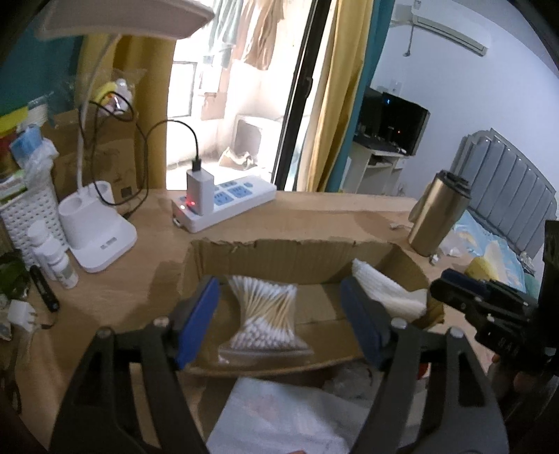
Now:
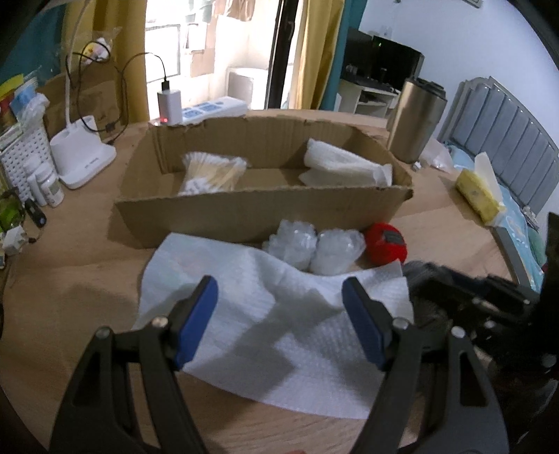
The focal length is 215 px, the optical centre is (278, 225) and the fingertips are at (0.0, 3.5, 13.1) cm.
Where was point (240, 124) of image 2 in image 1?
[292, 246]
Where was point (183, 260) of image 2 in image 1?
[256, 406]
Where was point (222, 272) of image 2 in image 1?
[295, 414]
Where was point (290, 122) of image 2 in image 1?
[340, 244]
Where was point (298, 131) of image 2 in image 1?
[346, 252]
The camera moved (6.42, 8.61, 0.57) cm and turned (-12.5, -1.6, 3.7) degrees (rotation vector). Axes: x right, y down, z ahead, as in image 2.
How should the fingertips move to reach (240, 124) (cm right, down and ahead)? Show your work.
Match in image 1: (292, 246)
Lens distortion: too large to triangulate
Estimated depth ≈ 21.8 cm
Right of the camera ≈ -4.2 cm
Down from the camera ≈ -11.4 cm
From the fingertips = (right, down, depth) − fingertips = (-4.2, -11.4, 21.8) − (0.0, 3.5, 13.1) = (-4.2, -14.9, 8.7) cm
Between the fingers? no
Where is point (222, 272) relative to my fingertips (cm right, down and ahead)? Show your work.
Match in image 1: (295, 414)
Lens distortion: too large to triangulate
Estimated depth ≈ 14.2 cm
Right of the camera = (x − centre x) × depth / focal length = (222 − 278) × 14.2 / 215 = -3.7 cm
Down from the camera = (y − centre y) × depth / focal length = (272 − 225) × 14.2 / 215 = 3.1 cm
From the fingertips = (right, down, depth) − fingertips = (-3.7, 3.1, 14.2) − (0.0, 3.5, 13.1) = (-3.7, -0.4, 1.1) cm
Between the fingers? maybe
